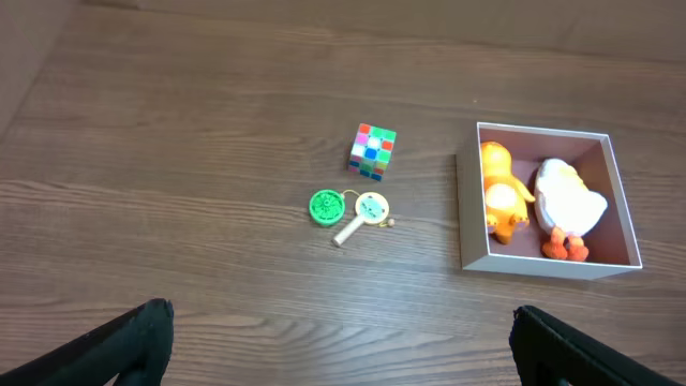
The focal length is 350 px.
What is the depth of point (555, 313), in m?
0.482
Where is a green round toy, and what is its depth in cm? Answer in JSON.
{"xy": [327, 203], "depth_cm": 50.6}
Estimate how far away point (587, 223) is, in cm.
46.9
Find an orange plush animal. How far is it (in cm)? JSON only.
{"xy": [508, 196], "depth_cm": 46.8}
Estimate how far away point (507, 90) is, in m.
0.631
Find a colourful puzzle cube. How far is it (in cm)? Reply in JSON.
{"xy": [375, 139], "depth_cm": 51.1}
